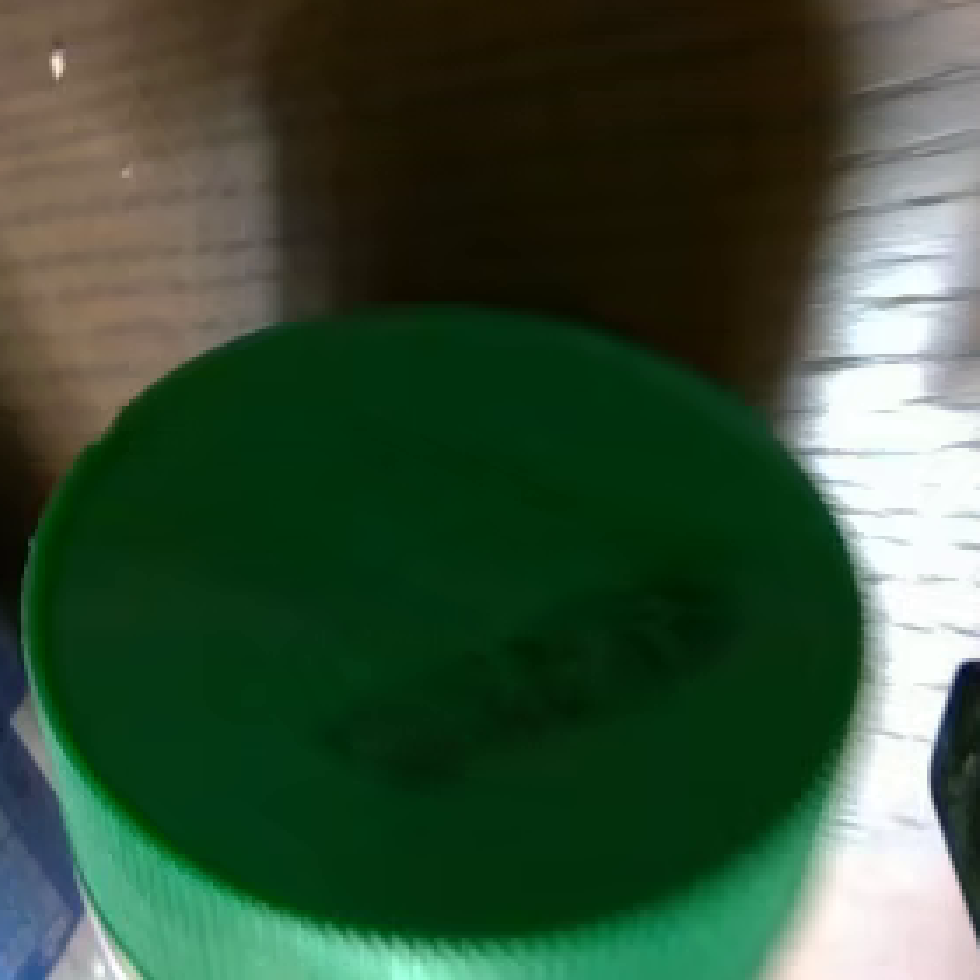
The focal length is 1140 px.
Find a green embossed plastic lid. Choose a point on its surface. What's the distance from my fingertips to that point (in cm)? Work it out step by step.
Where the fingertips would meet: at (340, 776), depth ≈ 9.5 cm
Green embossed plastic lid: at (442, 589), depth ≈ 8.3 cm
Ahead = object depth - fingertip depth = 8.3 - 9.5 = -1.2 cm
Right of the fingertips ≈ 0.7 cm
Down from the fingertips ≈ -1.8 cm
Distance = √(ahead² + right² + down²) = √((-1.2)² + 0.7² + (-1.8)²) = 2.3 cm
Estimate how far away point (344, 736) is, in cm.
7.6
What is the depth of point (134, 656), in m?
0.081
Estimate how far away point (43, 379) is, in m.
0.147
